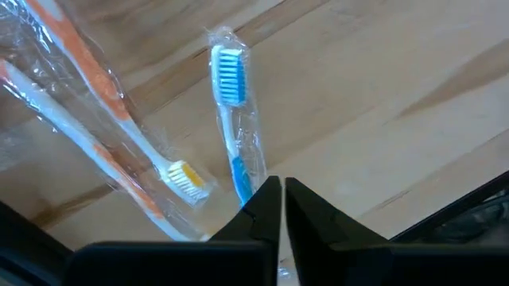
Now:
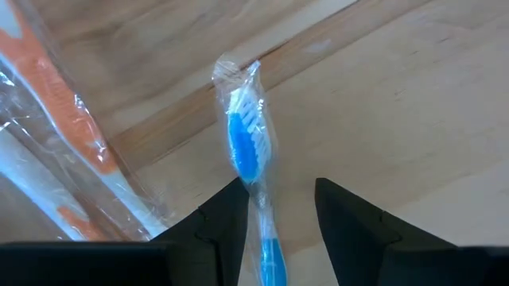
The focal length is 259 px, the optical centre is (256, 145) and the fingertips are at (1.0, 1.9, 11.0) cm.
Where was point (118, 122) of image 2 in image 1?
[129, 82]
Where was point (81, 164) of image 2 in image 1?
[106, 113]
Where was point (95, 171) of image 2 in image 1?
[115, 118]
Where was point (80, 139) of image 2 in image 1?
[106, 94]
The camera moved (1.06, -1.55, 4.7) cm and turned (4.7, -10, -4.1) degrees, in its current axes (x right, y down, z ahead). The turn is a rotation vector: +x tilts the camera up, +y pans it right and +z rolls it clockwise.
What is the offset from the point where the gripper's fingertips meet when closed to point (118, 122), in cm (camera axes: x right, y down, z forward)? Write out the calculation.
In image 1: (129, 82)
Lens distortion: small
With the camera's turn undone = (129, 82) rotated by (-4.7, 10, 4.1) degrees = (186, 101)
Disparity in x = 186 - 118 = 68 px
Pixels from centre = 186 - 256 = -70 px
Depth = (focal length · move right - pixels from centre · move ahead) / disparity = (259 · 1.06 - (-70) · 4.7) / 68 = (274.54 - (-329)) / 68 = 603.54 / 68 = 8.9 cm
Right of the camera = (x - centre x) · depth / focal length = (118 - 256) · 8.9 / 259 = -4.7 cm
Down from the camera = (y - centre y) · depth / focal length = (122 - 145) · 8.9 / 259 = -0.8 cm
Offset = (right, down, depth) - fingertips = (-4.7, -0.8, 8.9) - (1.0, 1.9, 11.0) = (-5.7, -2.7, -2.1) cm
Is that point where the fingertips would close? no
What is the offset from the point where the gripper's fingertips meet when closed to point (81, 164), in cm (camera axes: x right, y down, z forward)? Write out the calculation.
In image 1: (106, 113)
Lens distortion: small
With the camera's turn undone = (106, 113) rotated by (-4.7, 10, 4.1) degrees = (164, 128)
Disparity in x = 164 - 81 = 83 px
Pixels from centre = 164 - 256 = -92 px
Depth = (focal length · move right - pixels from centre · move ahead) / disparity = (259 · 1.06 - (-92) · 4.7) / 83 = (274.54 - (-432.4)) / 83 = 706.94 / 83 = 8.5 cm
Right of the camera = (x - centre x) · depth / focal length = (81 - 256) · 8.5 / 259 = -5.7 cm
Down from the camera = (y - centre y) · depth / focal length = (164 - 145) · 8.5 / 259 = 0.6 cm
Offset = (right, down, depth) - fingertips = (-5.7, 0.6, 8.5) - (1.0, 1.9, 11.0) = (-6.7, -1.3, -2.5) cm
Is that point where the fingertips would close? no
